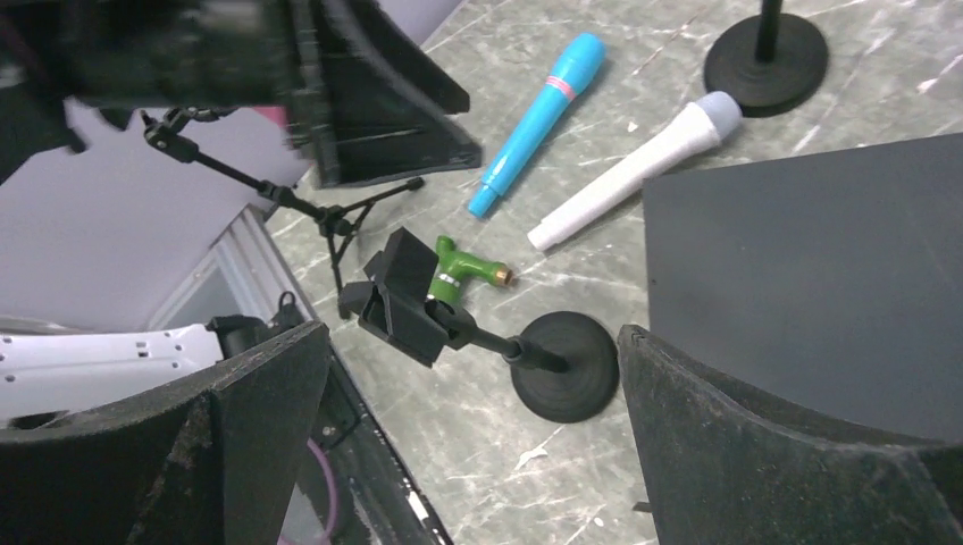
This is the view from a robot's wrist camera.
Based on this wrist cam shot, is the microphone seen at <700, 127> left of where the TCP is now? no
Advance the TCP 20 centimeters along its approach direction: would it remain short of the microphone seen at <700, 127>? yes
